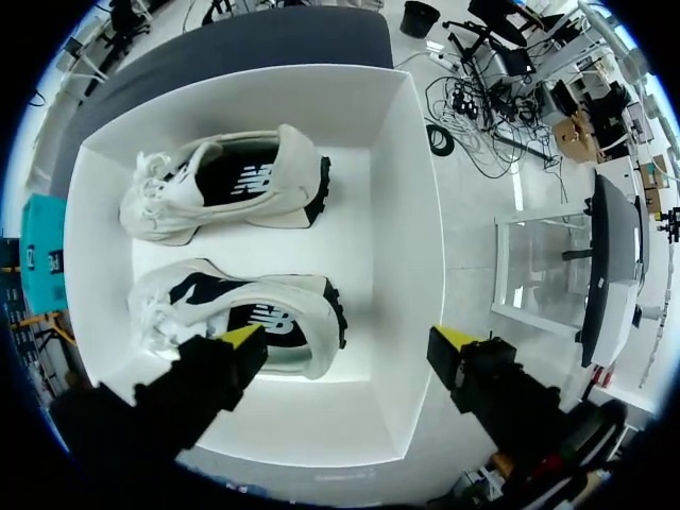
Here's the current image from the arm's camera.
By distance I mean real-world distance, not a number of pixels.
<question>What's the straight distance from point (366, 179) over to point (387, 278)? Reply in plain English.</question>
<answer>The direct distance between point (366, 179) and point (387, 278) works out to 0.12 m.</answer>
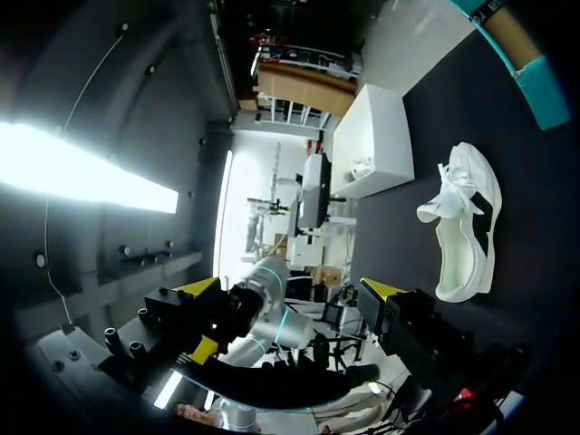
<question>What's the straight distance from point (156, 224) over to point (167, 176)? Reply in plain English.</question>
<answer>The direct distance between point (156, 224) and point (167, 176) works out to 0.97 m.</answer>
